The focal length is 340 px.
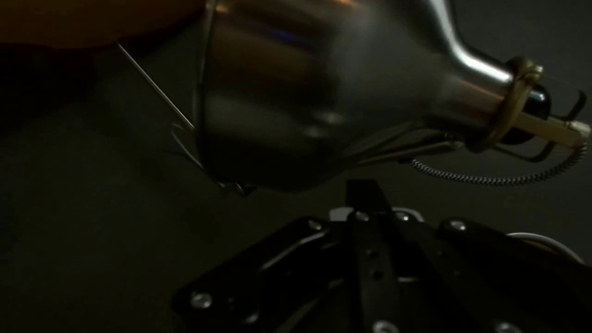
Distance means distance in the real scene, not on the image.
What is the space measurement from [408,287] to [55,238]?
994mm

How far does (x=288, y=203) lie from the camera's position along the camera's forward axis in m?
0.85

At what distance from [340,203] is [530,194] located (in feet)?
1.42

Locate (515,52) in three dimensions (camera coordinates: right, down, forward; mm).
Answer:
(543, -290, 848)

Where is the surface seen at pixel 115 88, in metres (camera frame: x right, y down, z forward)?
(-0.503, -0.220, 0.938)

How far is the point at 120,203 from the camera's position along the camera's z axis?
0.87m

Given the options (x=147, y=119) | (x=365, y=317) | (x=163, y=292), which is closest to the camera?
(x=365, y=317)

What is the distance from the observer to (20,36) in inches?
26.01

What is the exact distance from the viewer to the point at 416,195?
2.591ft

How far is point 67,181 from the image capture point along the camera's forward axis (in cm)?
88.2

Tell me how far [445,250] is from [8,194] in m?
1.10

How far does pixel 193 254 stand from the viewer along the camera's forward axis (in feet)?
2.74

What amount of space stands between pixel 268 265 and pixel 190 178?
2.706 ft

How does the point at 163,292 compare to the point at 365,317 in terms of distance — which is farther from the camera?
the point at 163,292

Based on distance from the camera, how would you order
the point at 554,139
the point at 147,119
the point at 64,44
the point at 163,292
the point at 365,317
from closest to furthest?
the point at 365,317 < the point at 554,139 < the point at 64,44 < the point at 163,292 < the point at 147,119

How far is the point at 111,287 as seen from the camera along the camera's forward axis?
819mm

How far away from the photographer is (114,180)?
2.899 feet

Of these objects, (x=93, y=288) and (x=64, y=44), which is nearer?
(x=64, y=44)

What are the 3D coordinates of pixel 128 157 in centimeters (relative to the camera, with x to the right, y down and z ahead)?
(-44.7, -2.7, 89.8)

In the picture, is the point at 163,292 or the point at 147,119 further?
the point at 147,119

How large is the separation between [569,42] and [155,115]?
1.06 metres

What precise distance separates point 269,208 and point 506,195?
555 millimetres

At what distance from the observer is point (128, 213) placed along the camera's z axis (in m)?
0.86
